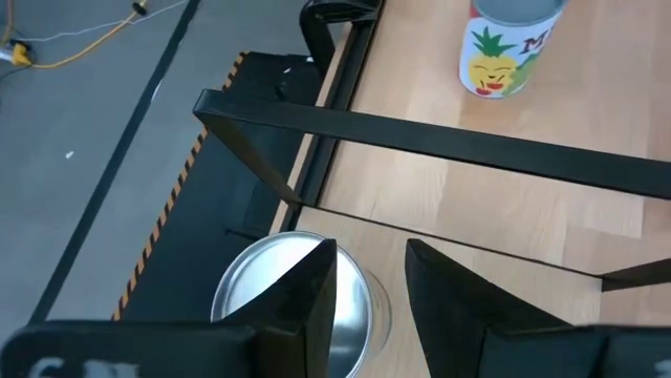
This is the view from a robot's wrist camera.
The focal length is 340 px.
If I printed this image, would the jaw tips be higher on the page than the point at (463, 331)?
Yes.
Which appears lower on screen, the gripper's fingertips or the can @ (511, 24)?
In the shot, the gripper's fingertips appear lower than the can @ (511, 24).
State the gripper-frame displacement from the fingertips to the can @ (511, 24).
You'd move 106 mm to the right, 85 mm up and 157 mm forward.
